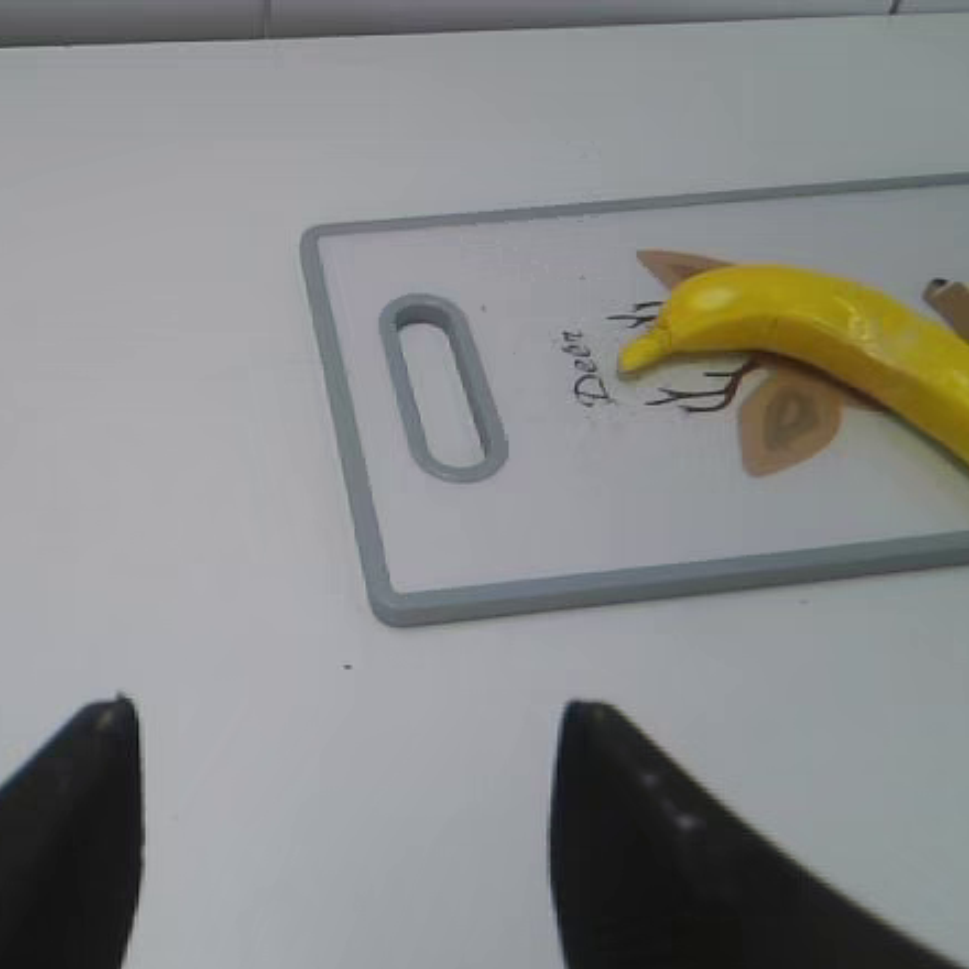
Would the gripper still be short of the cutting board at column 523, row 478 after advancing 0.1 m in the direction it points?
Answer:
Yes.
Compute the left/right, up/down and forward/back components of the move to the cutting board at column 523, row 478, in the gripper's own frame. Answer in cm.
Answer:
right by 7.5, down by 7.3, forward by 30.9
